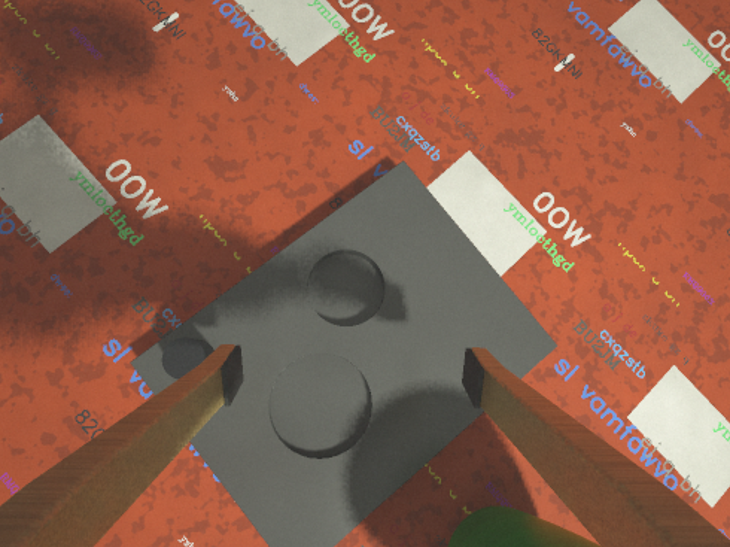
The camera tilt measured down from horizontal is 77°.
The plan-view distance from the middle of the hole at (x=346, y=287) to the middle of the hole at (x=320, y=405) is 6.1 cm.
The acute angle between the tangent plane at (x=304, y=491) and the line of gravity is 90°.
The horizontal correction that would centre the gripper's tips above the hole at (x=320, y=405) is 2.5 cm.
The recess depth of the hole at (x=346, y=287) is 0.9 cm.
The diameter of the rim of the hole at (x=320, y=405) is 5.2 cm.
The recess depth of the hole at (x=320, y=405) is 0.6 cm.
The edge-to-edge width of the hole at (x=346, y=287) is 4.1 cm.
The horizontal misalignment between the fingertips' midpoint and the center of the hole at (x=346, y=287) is 3.9 cm.
